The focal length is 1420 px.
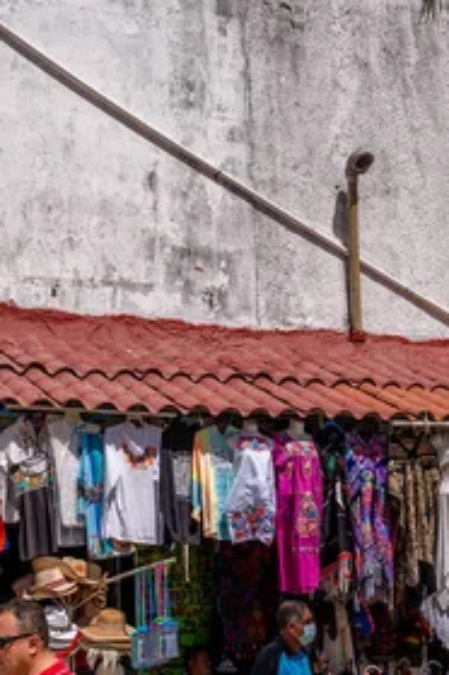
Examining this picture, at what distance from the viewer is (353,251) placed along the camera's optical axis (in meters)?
13.3

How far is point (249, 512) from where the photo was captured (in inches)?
406

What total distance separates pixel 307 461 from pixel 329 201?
3.58 m

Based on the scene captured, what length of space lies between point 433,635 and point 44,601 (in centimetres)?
464

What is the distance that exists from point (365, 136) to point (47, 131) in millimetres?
3261

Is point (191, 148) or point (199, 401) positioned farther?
point (191, 148)

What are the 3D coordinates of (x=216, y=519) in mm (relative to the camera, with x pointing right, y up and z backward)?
(-63, -1301, -10320)

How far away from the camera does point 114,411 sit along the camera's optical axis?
9.81 m

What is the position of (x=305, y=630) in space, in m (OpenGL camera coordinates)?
(0.51, -1.87, -9.29)

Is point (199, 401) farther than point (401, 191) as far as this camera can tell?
No

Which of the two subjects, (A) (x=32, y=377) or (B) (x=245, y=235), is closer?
(A) (x=32, y=377)

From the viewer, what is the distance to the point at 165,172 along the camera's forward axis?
12.7m

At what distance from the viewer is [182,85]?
42.3 ft

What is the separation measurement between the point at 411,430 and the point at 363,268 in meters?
2.26

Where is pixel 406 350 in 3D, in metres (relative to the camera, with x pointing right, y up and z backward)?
(1.65, -0.12, -13.05)

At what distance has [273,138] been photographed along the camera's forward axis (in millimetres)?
13235

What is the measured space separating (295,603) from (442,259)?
5523 millimetres

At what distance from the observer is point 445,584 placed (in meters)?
10.8

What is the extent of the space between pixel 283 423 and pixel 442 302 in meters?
3.32

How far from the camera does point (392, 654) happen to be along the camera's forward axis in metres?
12.7

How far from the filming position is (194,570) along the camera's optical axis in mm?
12244
